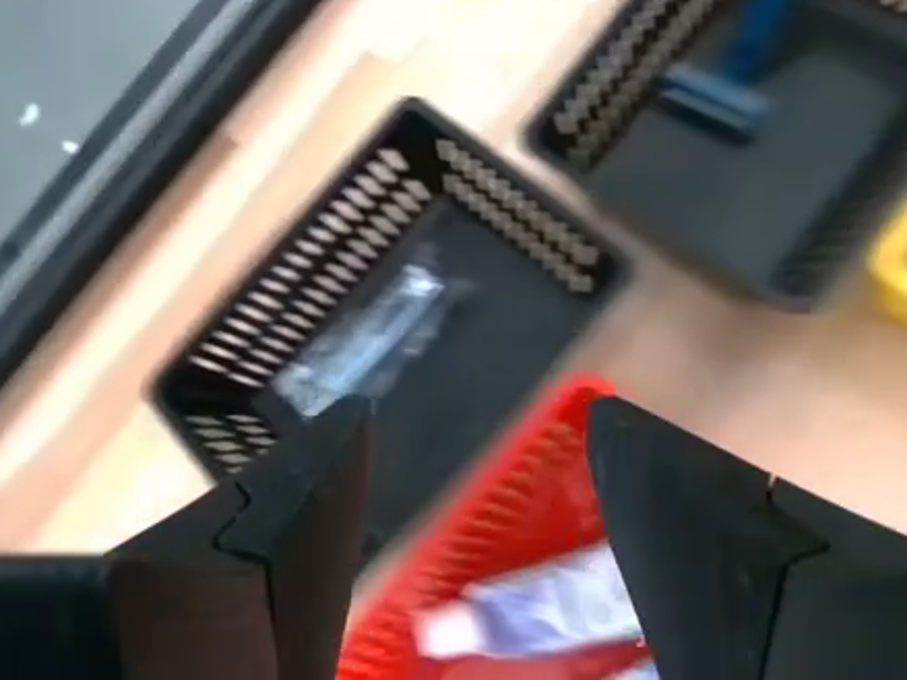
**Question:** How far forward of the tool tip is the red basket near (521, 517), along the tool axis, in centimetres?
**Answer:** about 11.4 centimetres

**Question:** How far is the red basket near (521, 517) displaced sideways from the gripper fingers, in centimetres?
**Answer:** 2.7 centimetres to the right

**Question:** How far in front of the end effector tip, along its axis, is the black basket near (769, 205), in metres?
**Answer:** about 0.166 metres

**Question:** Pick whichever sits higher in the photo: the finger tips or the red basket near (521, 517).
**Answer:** the finger tips

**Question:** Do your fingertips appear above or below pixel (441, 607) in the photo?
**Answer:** above

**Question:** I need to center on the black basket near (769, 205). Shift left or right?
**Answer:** right

